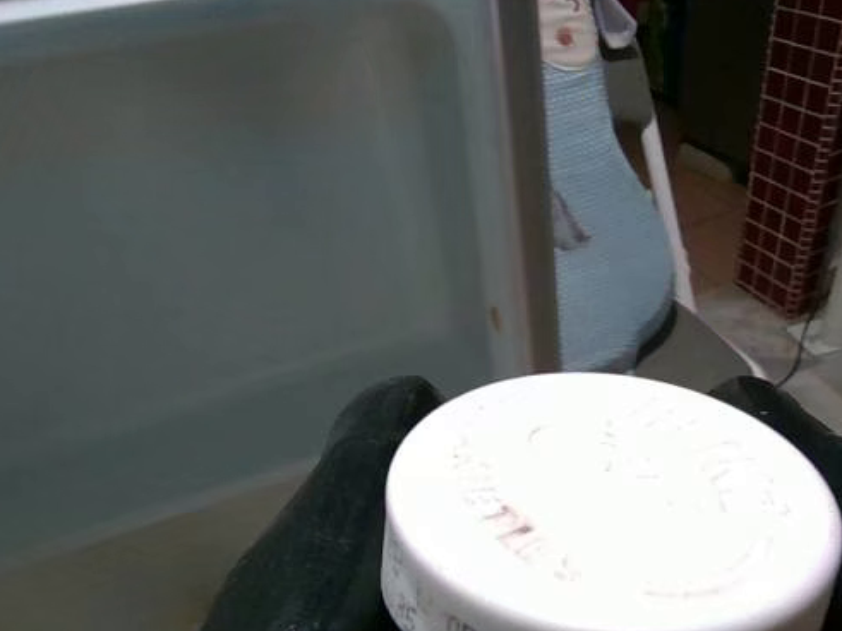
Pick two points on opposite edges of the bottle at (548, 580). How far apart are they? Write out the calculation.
Physical size: about 3.8 cm
Endpoints: (381, 580), (835, 580)
Apparent size = 835 - 381 = 454 px
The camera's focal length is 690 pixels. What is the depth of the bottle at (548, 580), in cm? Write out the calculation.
Distance from the camera = focal length * physical size / apparent size = 690 * 3.8 / 454 = 5.8 cm
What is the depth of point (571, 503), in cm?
6.0
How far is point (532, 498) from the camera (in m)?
0.061
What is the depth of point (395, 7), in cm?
25.5
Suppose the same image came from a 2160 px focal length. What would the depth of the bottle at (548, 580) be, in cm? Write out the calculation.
Distance from the camera = focal length * physical size / apparent size = 2160 * 3.8 / 454 = 18.1 cm
